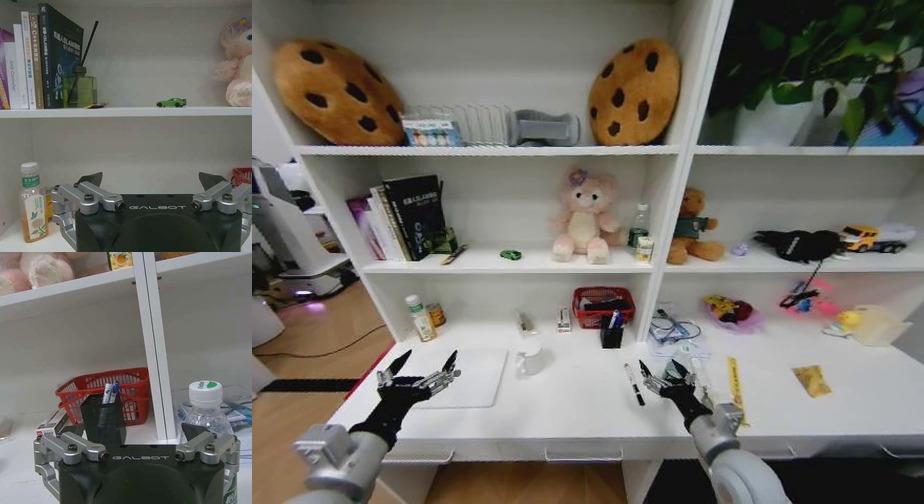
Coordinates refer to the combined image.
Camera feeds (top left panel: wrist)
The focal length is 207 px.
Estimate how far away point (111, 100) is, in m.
0.72
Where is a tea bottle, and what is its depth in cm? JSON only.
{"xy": [33, 203], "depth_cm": 52.3}
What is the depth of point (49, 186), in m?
0.75
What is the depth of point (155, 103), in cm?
72.1
